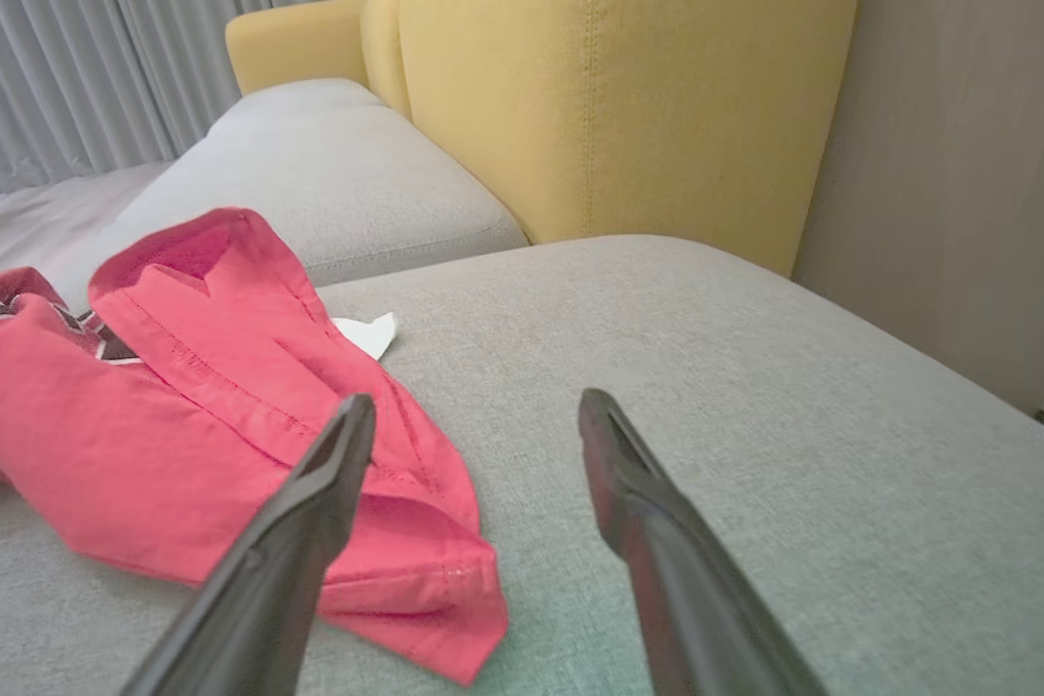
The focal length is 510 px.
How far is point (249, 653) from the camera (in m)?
0.06
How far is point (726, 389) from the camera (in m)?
0.23
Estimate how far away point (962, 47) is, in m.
0.40
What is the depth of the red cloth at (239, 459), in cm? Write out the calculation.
Real size ≈ 12.2 cm
Edges: (113, 565), (366, 354)
Apparent size = √((366 − 113)² + (565 − 354)²) = 329 px
Distance = focal length × real size ÷ apparent size = 510 × 12.2 ÷ 329 = 18.9 cm
